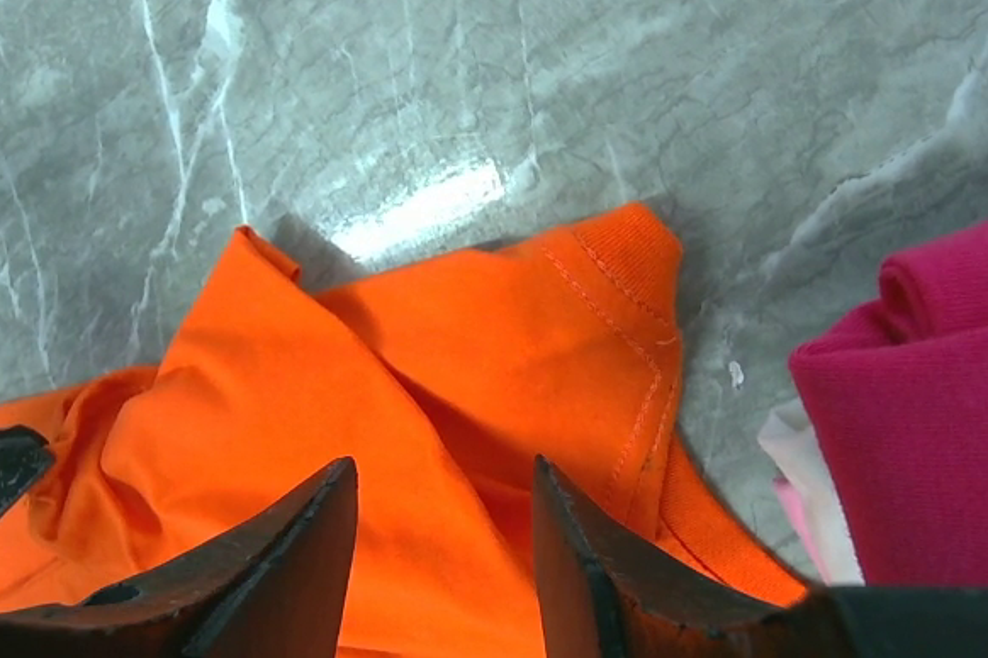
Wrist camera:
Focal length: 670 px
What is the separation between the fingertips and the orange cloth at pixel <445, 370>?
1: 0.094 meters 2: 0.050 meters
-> 2
